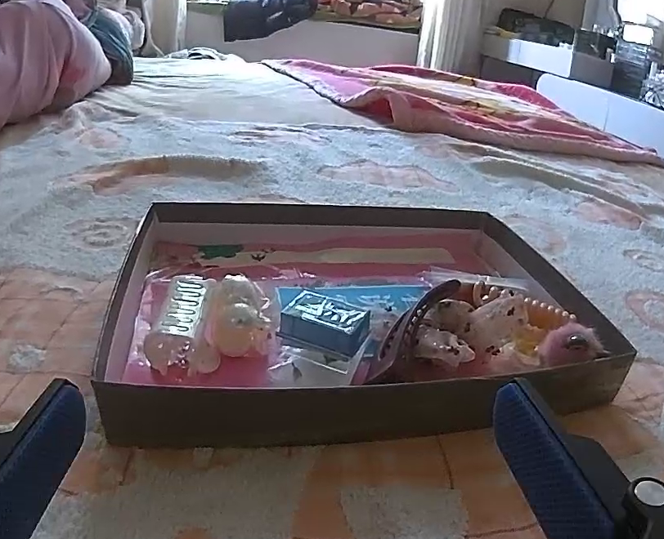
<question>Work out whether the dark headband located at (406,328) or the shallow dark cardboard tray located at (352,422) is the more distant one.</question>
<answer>dark headband</answer>
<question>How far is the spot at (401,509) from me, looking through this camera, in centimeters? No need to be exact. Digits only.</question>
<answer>20</answer>
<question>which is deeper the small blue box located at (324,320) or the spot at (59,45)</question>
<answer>spot at (59,45)</answer>
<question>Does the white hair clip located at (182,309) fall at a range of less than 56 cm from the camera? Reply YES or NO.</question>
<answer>YES</answer>
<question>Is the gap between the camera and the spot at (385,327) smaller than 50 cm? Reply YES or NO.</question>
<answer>YES</answer>
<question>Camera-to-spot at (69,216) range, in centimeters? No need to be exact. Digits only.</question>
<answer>43</answer>
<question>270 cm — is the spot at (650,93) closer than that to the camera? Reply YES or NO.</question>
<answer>YES</answer>
